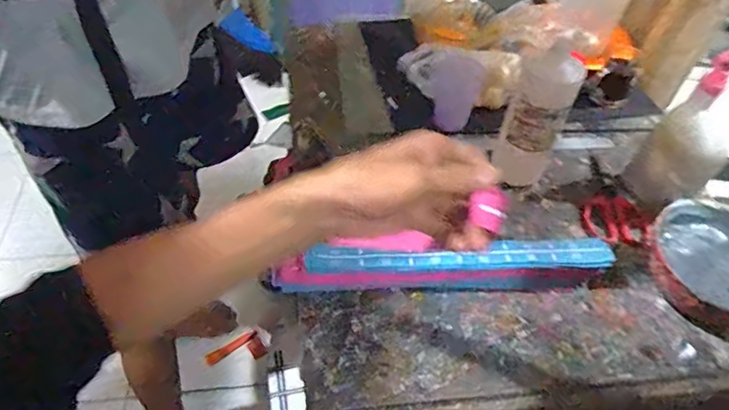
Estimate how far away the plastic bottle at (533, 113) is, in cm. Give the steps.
Edge pixels: (566, 40), (504, 183)
True size ≈ 22.3 cm
Size in pixels = √((566 - 504)² + (183 - 40)²) = 156 px
Focal length ≈ 540 px
Depth = focal length · true size / size in pixels = 540 · 22.3 / 156 = 77.2 cm
